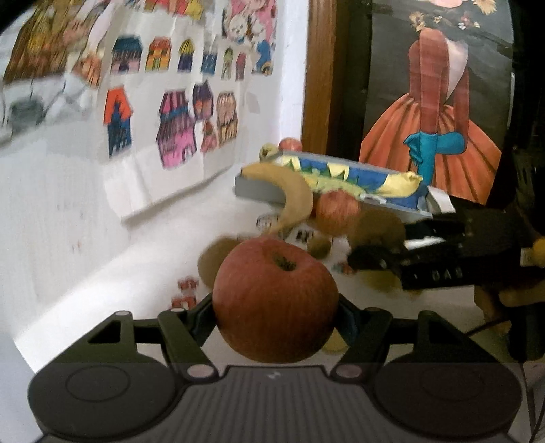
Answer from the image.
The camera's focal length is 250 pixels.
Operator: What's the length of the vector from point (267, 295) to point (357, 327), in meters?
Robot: Approx. 0.042 metres
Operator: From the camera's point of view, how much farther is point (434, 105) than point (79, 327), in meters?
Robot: Approx. 0.508 metres
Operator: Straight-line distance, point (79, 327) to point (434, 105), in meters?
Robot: Approx. 1.065 metres
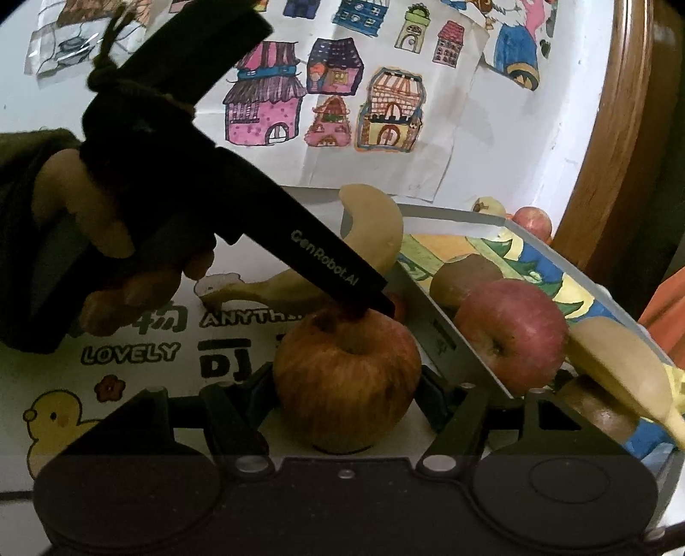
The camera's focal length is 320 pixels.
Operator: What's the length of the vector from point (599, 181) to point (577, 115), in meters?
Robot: Approx. 0.119 metres
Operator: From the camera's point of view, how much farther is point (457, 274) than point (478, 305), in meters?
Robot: Approx. 0.049 metres
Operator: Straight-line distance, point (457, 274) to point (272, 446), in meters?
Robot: Approx. 0.161 metres
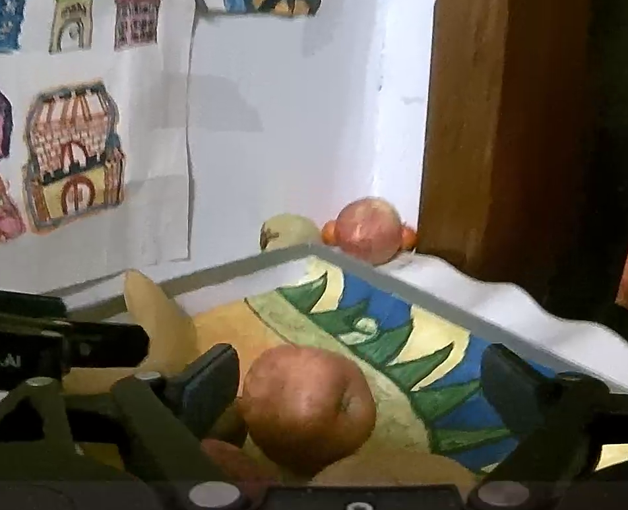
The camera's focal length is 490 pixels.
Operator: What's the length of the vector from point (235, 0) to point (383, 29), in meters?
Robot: Approx. 0.174 metres
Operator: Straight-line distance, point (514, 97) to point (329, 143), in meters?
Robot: Approx. 0.188 metres
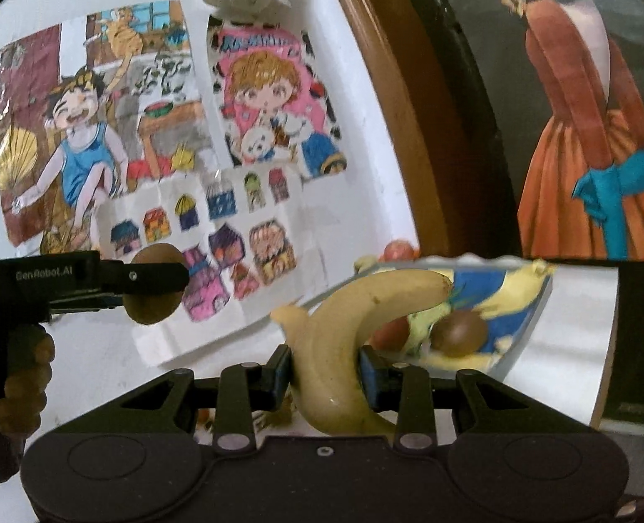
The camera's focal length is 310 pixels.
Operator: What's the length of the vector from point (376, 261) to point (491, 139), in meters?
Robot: Approx. 0.430 metres
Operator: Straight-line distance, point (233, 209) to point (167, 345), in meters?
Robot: Approx. 0.242 metres
